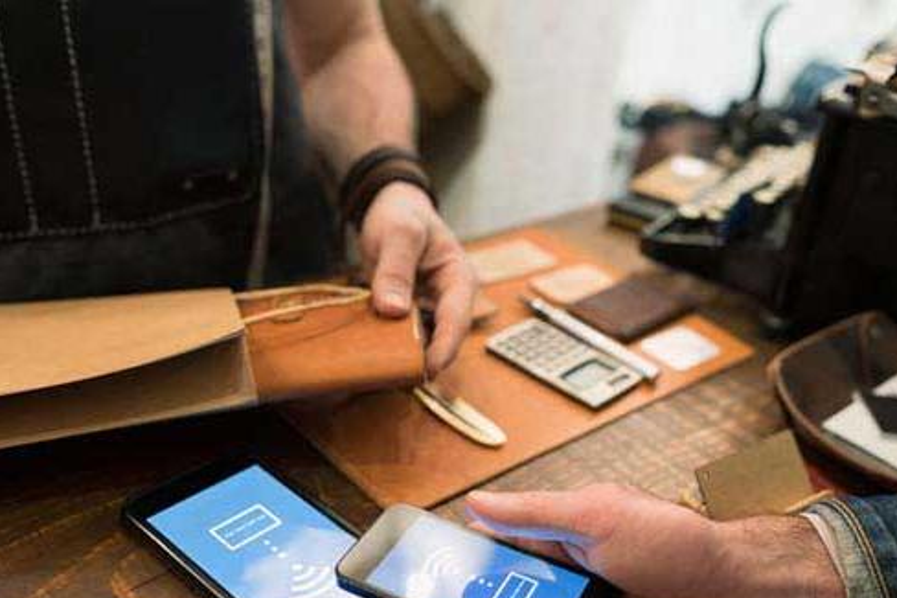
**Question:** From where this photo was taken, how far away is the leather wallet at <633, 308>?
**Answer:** 85.8 cm

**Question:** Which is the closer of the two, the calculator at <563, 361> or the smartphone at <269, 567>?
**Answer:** the smartphone

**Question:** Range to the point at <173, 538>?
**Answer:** 60.3 cm

